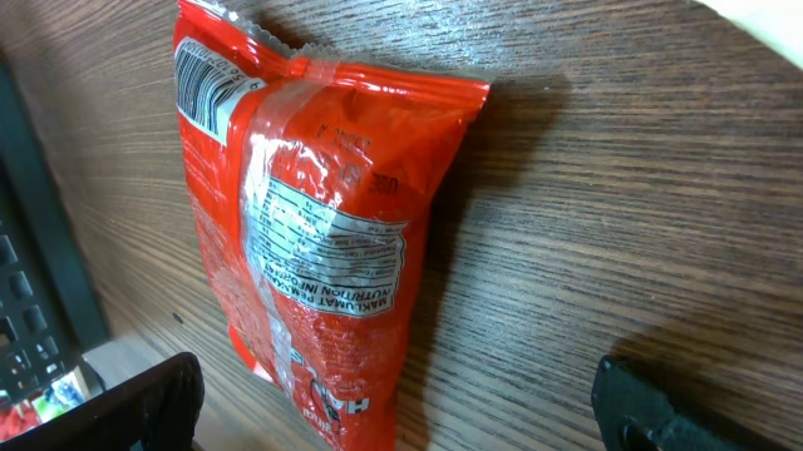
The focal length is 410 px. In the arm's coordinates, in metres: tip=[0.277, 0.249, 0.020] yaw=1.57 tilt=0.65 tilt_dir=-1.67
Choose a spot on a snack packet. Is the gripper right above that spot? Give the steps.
Snack packet: pixel (321, 137)
Spot straight below the gripper: (465, 311)
Gap right in the picture ≈ -0.018 m
Gap up in the picture ≈ 0.053 m
Picture right, in the arm's axes = (cos(yaw), sin(yaw)) = (cos(1.57), sin(1.57)) = (0.001, 1.000)
Picture up, in the arm's axes = (-sin(yaw), cos(yaw)) = (-1.000, 0.001)
Move = gap right · picture right + gap up · picture up = -0.018 · (0.001, 1.000) + 0.053 · (-1.000, 0.001) = (-0.053, -0.018) m
Target = tip + move = (0.277, 0.249) + (-0.053, -0.018) = (0.224, 0.231) m
Length of the move = √((-0.053)² + (-0.018)²) = 0.056 m
Lined up (within 0.02 m)? 0.056 ≥ 0.02, so no
